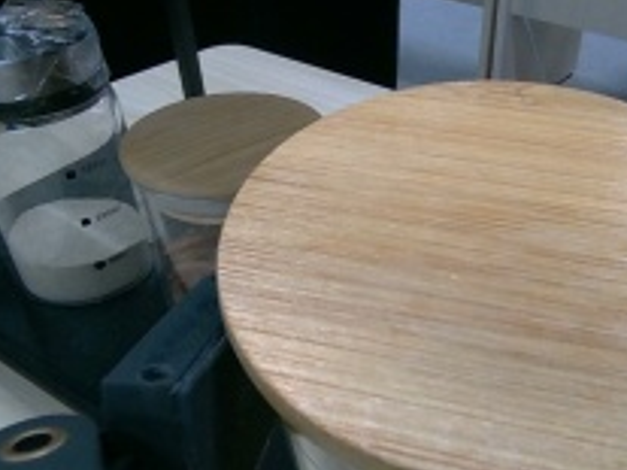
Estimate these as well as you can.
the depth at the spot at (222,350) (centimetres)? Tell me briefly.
I'd estimate 7.0 cm.

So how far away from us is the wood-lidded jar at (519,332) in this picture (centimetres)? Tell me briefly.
That's 5.5 cm.

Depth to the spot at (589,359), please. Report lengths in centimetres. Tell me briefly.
Roughly 5.2 cm.

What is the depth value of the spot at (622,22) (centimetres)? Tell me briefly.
144.2 cm or so.

